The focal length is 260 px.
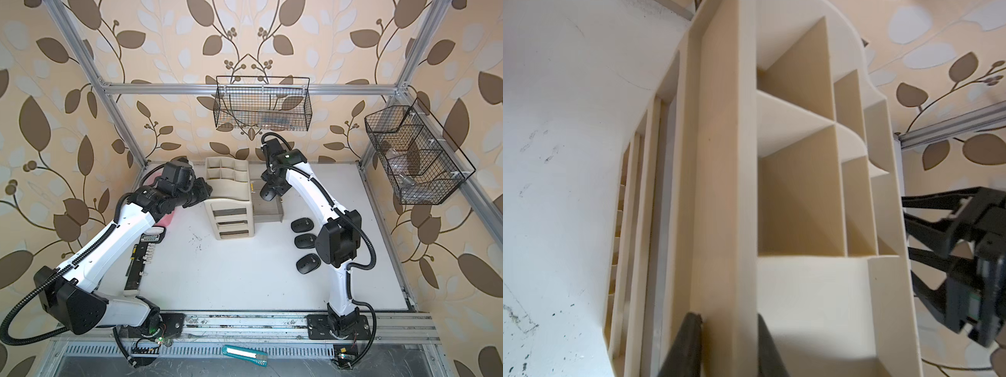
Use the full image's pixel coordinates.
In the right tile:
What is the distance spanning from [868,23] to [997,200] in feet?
1.123

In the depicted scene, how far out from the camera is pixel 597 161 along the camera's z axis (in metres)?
0.296

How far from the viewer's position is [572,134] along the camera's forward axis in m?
0.284

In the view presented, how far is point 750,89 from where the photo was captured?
0.089 meters

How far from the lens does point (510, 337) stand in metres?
0.227

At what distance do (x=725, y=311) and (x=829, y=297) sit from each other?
0.416 ft

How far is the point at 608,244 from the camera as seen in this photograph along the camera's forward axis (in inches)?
11.44

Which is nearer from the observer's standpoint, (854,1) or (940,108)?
(854,1)

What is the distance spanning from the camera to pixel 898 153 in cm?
81.2

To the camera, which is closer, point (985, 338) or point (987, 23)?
point (985, 338)

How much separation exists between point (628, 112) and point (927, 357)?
0.835 meters

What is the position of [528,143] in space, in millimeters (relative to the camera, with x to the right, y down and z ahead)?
(-253, -47, 256)

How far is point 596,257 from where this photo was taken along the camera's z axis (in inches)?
11.06

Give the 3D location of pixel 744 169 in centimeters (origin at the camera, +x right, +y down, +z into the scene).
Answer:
(-0.3, -0.6, 8.1)

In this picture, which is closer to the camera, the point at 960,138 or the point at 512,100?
the point at 512,100

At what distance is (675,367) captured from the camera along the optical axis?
66mm

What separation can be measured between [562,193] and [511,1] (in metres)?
0.223
